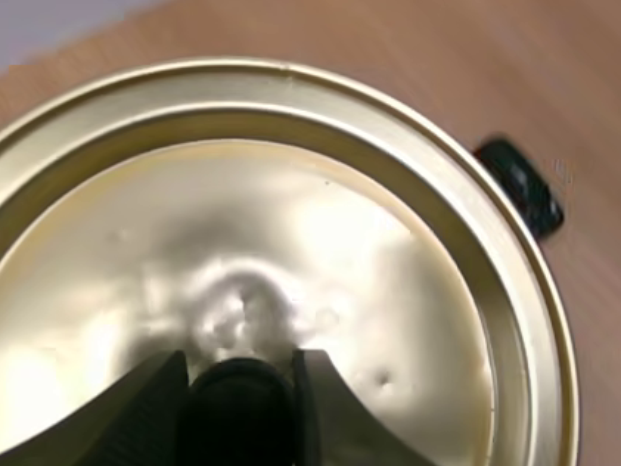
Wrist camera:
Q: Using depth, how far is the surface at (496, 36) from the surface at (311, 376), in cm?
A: 36 cm
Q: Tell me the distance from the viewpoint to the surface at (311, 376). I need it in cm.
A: 11 cm
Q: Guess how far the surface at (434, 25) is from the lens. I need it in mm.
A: 403 mm
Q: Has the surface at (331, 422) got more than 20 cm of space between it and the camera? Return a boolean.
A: False
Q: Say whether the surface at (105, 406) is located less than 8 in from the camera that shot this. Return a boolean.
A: True
